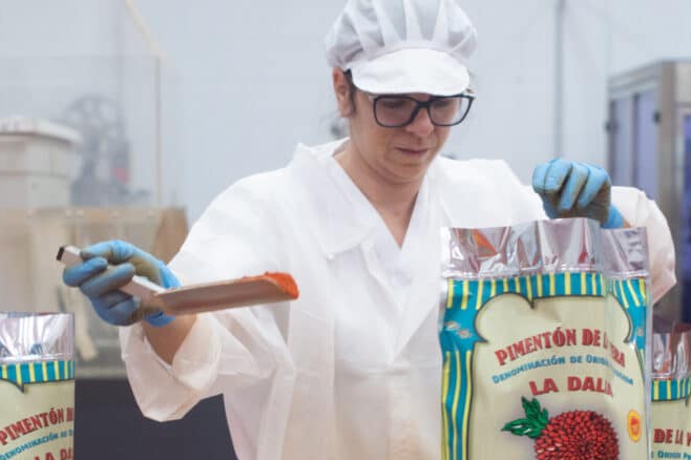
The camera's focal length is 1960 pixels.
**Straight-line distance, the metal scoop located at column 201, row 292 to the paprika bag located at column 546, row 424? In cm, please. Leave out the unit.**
40.8

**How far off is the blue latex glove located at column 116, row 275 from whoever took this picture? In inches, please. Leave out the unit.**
91.5

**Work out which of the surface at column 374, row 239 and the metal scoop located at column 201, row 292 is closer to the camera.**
metal scoop located at column 201, row 292

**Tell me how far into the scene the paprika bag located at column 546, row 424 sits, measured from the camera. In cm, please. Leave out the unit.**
211.0

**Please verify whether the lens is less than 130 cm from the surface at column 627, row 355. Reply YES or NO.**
NO

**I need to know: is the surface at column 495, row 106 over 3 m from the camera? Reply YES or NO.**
YES

